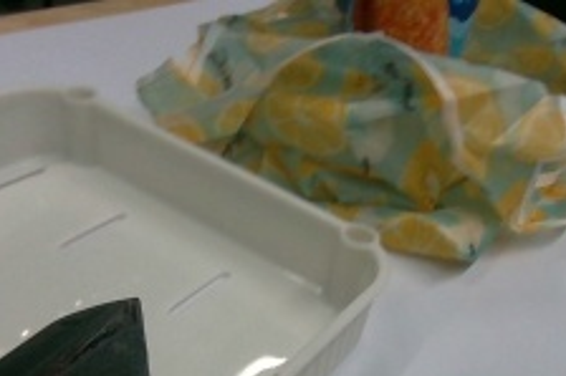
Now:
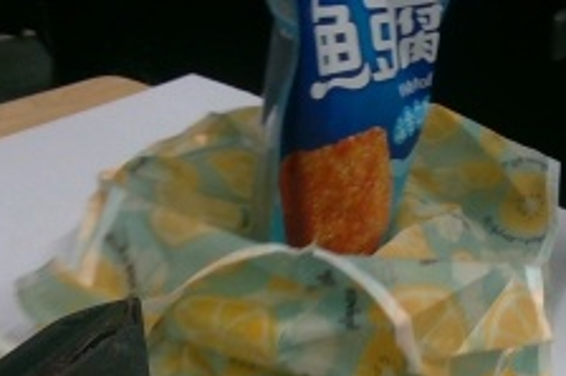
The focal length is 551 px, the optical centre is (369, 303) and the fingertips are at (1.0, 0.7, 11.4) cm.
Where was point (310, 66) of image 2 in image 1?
out of view
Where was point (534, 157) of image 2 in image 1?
out of view
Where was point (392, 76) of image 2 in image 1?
out of view
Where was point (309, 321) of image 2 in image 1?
[373, 103]
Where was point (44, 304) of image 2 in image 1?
[159, 96]
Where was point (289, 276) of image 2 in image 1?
[359, 67]
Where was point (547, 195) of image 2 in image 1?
out of view
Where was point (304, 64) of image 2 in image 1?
out of view
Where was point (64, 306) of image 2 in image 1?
[175, 97]
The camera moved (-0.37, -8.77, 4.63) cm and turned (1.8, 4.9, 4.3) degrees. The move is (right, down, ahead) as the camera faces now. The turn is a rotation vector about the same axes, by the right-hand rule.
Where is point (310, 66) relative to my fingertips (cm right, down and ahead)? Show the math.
Match in image 1: out of view, so can't triangulate
Depth: about 21.9 cm
Right of the camera = (x - centre x) * depth / focal length = (310 - 369) * 21.9 / 551 = -2.3 cm
Down from the camera = (y - centre y) * depth / focal length = (66 - 303) * 21.9 / 551 = -9.4 cm
Offset = (right, down, depth) - fingertips = (-2.3, -9.4, 21.9) - (1.0, 0.7, 11.4) = (-3.3, -10.1, 10.5) cm
If I closed now, would that point be between the fingertips? no
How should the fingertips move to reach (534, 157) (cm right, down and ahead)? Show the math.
Match in image 1: out of view, so can't triangulate
Depth: about 34.3 cm
Right of the camera = (x - centre x) * depth / focal length = (534 - 369) * 34.3 / 551 = 10.3 cm
Down from the camera = (y - centre y) * depth / focal length = (157 - 303) * 34.3 / 551 = -9.1 cm
Offset = (right, down, depth) - fingertips = (10.3, -9.1, 34.3) - (1.0, 0.7, 11.4) = (9.3, -9.8, 22.9) cm
If I closed now, would that point be between the fingertips? no
